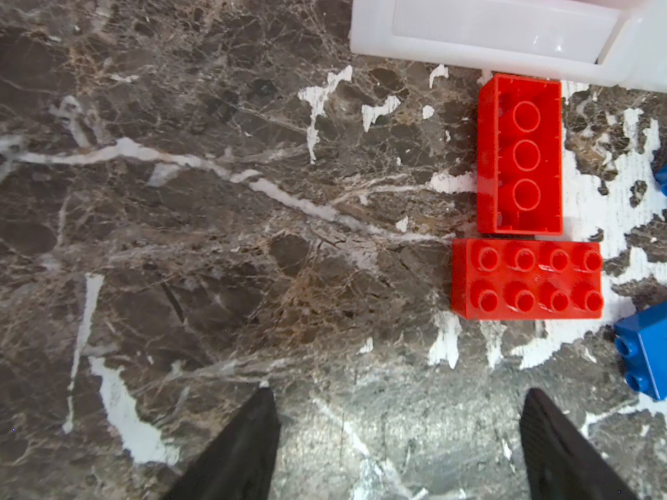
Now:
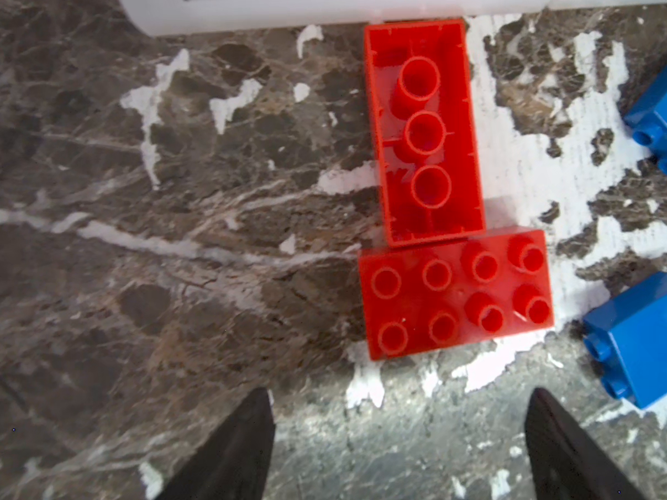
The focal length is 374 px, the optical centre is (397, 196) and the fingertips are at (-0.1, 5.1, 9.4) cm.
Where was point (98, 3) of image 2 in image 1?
[295, 21]
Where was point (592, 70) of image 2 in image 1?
[634, 136]
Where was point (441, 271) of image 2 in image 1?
[528, 258]
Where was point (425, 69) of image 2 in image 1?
[530, 111]
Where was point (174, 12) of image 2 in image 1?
[381, 41]
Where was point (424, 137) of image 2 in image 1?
[525, 158]
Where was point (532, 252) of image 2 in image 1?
[592, 256]
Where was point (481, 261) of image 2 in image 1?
[556, 256]
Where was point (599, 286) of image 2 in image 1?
[628, 301]
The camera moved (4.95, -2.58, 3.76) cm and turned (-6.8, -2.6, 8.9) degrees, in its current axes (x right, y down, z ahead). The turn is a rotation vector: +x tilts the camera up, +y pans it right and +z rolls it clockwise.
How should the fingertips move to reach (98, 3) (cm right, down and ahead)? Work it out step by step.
Match in image 1: (295, 21)
Lens distortion: small
Without the rotation = (295, 21) rotated by (6.8, 2.6, -8.9) degrees = (277, -15)
Parallax in x = 277 - 98 = 179 px
Pixels from centre = 277 - 397 = -120 px
Depth = (focal length * move right - pixels from centre * move ahead) / parallax = (374 * 4.95 - (-120) * 3.76) / 179 = (1851.3 - (-451.2)) / 179 = 2302.5 / 179 = 12.9 cm
Right of the camera: about -10.4 cm
Down from the camera: about -6.2 cm
Offset = (right, down, depth) - fingertips = (-10.4, -6.2, 12.9) - (-0.1, 5.1, 9.4) = (-10.3, -11.3, 3.5) cm
Between the fingers? no
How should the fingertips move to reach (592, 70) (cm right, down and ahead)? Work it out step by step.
Match in image 1: (634, 136)
Lens distortion: small
Without the rotation = (634, 136) rotated by (6.8, 2.6, -8.9) degrees = (650, 47)
Parallax in x = 650 - 592 = 58 px
Pixels from centre = 650 - 397 = 253 px
Depth = (focal length * move right - pixels from centre * move ahead) / parallax = (374 * 4.95 - 253 * 3.76) / 58 = (1851.3 - 951.28) / 58 = 900.02 / 58 = 15.5 cm
Right of the camera: about 8.1 cm
Down from the camera: about -4.9 cm
Offset = (right, down, depth) - fingertips = (8.1, -4.9, 15.5) - (-0.1, 5.1, 9.4) = (8.2, -10.0, 6.1) cm
Between the fingers? no
